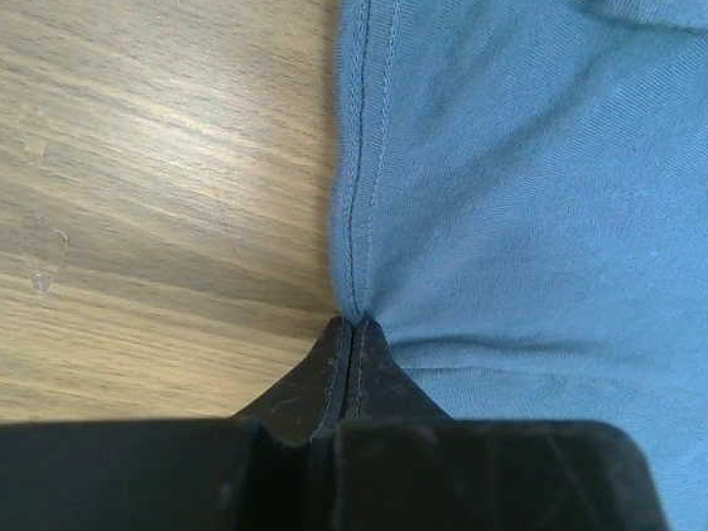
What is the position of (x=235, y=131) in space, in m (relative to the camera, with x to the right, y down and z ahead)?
(-0.029, -0.033, 0.123)

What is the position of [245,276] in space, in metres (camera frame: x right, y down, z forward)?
(-0.031, 0.003, 0.142)

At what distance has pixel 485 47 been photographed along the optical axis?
0.115 meters

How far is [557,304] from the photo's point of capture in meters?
0.145

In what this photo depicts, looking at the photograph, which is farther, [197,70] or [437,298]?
[437,298]

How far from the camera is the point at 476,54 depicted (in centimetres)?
11.6

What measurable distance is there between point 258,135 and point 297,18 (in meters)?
0.028

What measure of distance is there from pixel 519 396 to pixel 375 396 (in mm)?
95

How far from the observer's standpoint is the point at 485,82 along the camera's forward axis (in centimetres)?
11.8

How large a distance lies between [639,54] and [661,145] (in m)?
0.025

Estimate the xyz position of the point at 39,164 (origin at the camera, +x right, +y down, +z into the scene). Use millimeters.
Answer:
(-78, -25, 125)

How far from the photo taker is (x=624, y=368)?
0.513 ft

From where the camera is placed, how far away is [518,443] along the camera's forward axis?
0.032 metres

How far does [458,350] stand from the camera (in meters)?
0.151

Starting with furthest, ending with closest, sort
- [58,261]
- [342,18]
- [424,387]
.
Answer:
[424,387]
[58,261]
[342,18]

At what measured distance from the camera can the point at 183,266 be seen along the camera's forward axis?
14.0cm

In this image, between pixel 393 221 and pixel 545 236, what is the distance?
0.142 ft

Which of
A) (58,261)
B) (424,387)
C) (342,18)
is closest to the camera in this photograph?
(342,18)

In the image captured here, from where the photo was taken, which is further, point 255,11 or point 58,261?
point 58,261

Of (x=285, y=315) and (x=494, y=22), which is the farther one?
(x=285, y=315)

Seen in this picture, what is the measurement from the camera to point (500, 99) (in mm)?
120

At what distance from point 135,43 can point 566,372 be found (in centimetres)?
15.2

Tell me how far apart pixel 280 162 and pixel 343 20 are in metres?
0.036
